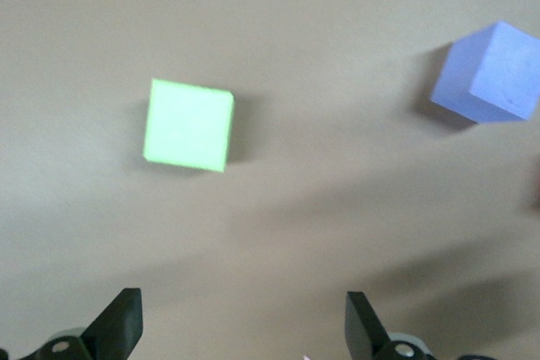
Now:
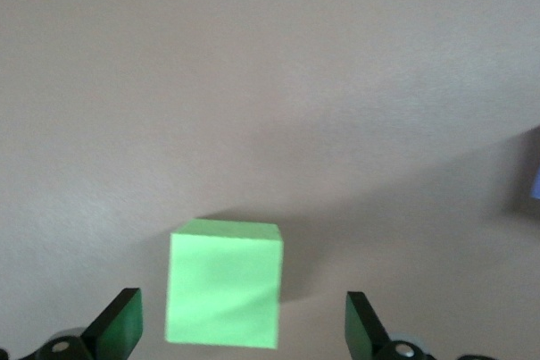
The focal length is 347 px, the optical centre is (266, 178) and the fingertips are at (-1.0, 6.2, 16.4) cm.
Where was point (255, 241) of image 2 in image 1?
[213, 93]
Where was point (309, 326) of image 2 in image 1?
[254, 184]
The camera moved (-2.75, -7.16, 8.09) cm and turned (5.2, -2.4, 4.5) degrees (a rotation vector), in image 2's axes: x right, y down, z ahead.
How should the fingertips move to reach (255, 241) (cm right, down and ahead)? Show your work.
Match in image 1: (213, 93)
Lens distortion: small
Without the rotation = (213, 93) rotated by (-5.2, 2.4, -4.5) degrees = (223, 130)
Shift in y = 130 − 241 = -111 px
Pixels from centre = 130 − 178 = -48 px
Depth = (focal length × move down − pixels from centre × move ahead) ÷ shift = (347 × (-7.16) − (-48) × 8.09) ÷ (-111) = (-2484.52 − (-388.32)) ÷ (-111) = -2096.2 ÷ (-111) = 18.9 cm
Right of the camera = (x − centre x) × depth ÷ focal length = (255 − 266) × 18.9 ÷ 347 = -0.6 cm
Down from the camera = (y − centre y) × depth ÷ focal length = (241 − 178) × 18.9 ÷ 347 = 3.4 cm
Offset = (right, down, depth) − fingertips = (-0.6, 3.4, 18.9) − (-1.0, 6.2, 16.4) = (0.4, -2.8, 2.5) cm
Between the fingers? no
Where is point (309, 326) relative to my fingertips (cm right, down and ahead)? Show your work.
Match in image 1: (254, 184)
Lens distortion: small
Without the rotation = (254, 184) rotated by (-5.2, 2.4, -4.5) degrees = (270, 216)
Shift in y = 216 − 326 = -110 px
Pixels from centre = 216 − 178 = 38 px
Depth = (focal length × move down − pixels from centre × move ahead) ÷ shift = (347 × (-7.16) − 38 × 8.09) ÷ (-110) = (-2484.52 − 307.42) ÷ (-110) = -2791.94 ÷ (-110) = 25.4 cm
Right of the camera = (x − centre x) × depth ÷ focal length = (309 − 266) × 25.4 ÷ 347 = 3.1 cm
Down from the camera = (y − centre y) × depth ÷ focal length = (326 − 178) × 25.4 ÷ 347 = 10.8 cm
Offset = (right, down, depth) − fingertips = (3.1, 10.8, 25.4) − (-1.0, 6.2, 16.4) = (4.1, 4.6, 9.0) cm
Between the fingers? no
